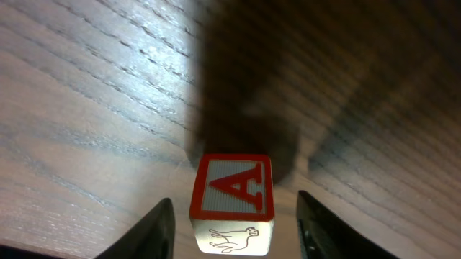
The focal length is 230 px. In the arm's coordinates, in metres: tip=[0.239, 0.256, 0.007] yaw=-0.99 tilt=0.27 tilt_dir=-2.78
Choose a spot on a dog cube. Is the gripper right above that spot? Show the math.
Dog cube: at (231, 213)
Going straight down, the gripper lands at: (227, 214)
Gap right in the image ≈ 0.001 m
Gap up in the image ≈ 0.015 m
Image right, in the arm's axes = (cos(yaw), sin(yaw)) = (cos(-0.99), sin(-0.99)) = (0.549, -0.836)
Image up, in the arm's axes = (-sin(yaw), cos(yaw)) = (0.836, 0.549)
Move = gap right × image right + gap up × image up = 0.001 × (0.549, -0.836) + 0.015 × (0.836, 0.549) = (0.013, 0.007) m
Target = tip + move = (0.239, 0.256) + (0.013, 0.007) = (0.252, 0.263) m
Distance to move = √(0.013² + 0.007²) = 0.015 m
Lined up (within 0.02 m)? 0.015 < 0.02, so yes
